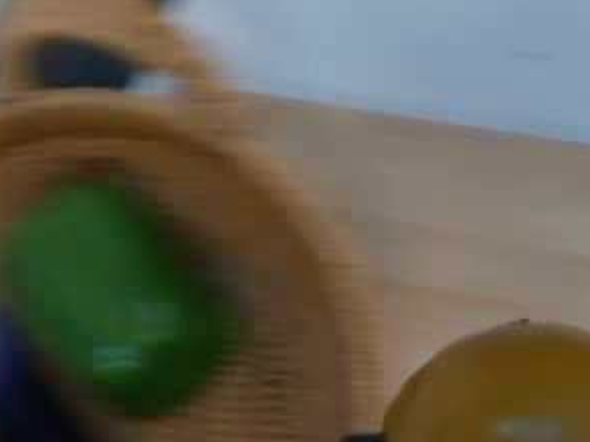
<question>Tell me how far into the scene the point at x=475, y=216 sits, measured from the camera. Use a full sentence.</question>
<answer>From where the picture was taken, the point at x=475, y=216 is about 485 millimetres away.</answer>
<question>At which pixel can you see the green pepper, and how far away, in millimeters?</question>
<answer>x=108, y=293, 434 millimetres</answer>
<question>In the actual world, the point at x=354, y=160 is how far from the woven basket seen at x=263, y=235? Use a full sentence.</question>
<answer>Measured point to point, the point at x=354, y=160 and the woven basket seen at x=263, y=235 are 72 millimetres apart.</answer>
